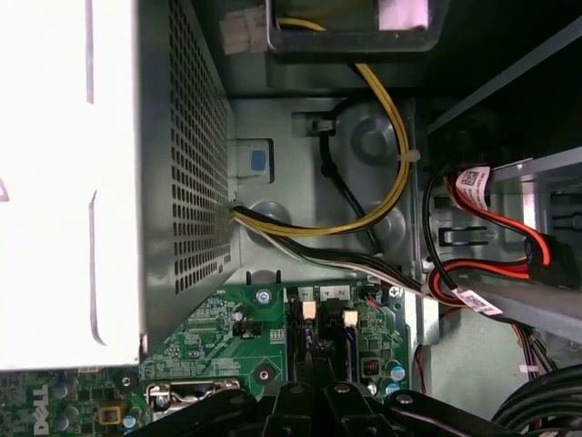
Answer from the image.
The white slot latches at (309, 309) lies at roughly 0.193 m from the camera.
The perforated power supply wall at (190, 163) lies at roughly 0.098 m from the camera.
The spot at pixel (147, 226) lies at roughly 0.063 m from the camera.
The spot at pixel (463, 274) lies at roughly 0.168 m from the camera.
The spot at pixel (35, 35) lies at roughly 0.058 m from the camera.
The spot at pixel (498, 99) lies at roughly 0.141 m from the camera.
